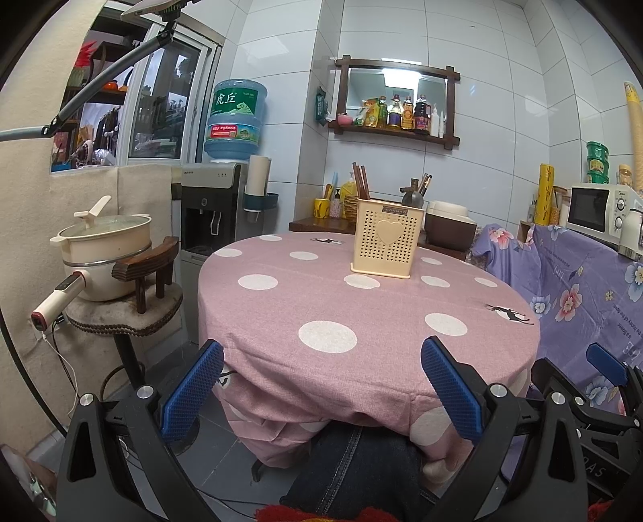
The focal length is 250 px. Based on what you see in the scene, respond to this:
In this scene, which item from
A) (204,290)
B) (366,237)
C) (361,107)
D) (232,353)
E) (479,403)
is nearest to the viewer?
(479,403)

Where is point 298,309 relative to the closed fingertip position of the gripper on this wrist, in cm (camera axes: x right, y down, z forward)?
(-3.3, 2.3, 21.8)

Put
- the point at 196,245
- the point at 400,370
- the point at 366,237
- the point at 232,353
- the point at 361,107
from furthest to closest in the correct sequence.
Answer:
1. the point at 361,107
2. the point at 196,245
3. the point at 366,237
4. the point at 232,353
5. the point at 400,370

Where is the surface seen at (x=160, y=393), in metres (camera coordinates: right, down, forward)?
(-0.055, 0.042, 0.063)

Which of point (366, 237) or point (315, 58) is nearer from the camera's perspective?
point (366, 237)

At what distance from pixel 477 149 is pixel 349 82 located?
2.919 feet

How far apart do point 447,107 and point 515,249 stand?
0.910m

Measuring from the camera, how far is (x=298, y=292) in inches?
15.80

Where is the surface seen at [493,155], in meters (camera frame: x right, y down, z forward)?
(1.034, -0.683, 1.102)

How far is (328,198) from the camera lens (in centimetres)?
140.2

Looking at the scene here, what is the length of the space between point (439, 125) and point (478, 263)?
0.813 m

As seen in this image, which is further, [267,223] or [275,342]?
[267,223]

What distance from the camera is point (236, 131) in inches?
35.18

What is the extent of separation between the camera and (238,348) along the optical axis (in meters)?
0.263

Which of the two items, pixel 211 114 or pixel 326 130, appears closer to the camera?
pixel 211 114

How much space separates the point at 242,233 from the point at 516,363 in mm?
1049

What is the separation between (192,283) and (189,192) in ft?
1.439

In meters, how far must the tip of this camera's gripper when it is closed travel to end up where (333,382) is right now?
0.113

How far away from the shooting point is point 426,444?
0.221 m

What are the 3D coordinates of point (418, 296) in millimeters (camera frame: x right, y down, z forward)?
(179, 50, 433)

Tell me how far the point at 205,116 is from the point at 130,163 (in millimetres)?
464

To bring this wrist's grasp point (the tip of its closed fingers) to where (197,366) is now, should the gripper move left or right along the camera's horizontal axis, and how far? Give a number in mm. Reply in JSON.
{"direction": "left", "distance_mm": 48}

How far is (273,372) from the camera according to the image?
241mm

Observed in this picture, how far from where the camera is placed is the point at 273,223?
3.954 feet

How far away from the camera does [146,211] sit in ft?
2.724

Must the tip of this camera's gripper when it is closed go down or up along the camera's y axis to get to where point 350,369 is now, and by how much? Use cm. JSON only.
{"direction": "down", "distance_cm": 6.6}

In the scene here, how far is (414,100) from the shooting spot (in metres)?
1.111
